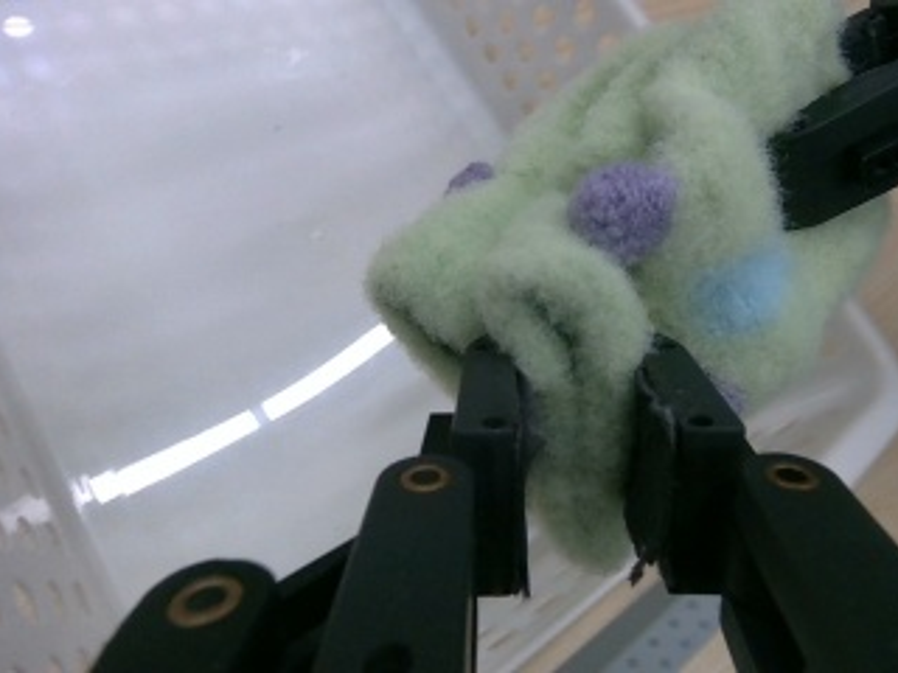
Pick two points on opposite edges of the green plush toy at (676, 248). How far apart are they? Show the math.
Actual span ≈ 6.2 cm
Opposite edges: (556, 100), (786, 383)
Span in the image = √((786 − 556)² + (383 − 100)²) = 365 px
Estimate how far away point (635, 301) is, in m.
0.09
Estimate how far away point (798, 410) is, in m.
0.19
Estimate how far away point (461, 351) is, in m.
0.10
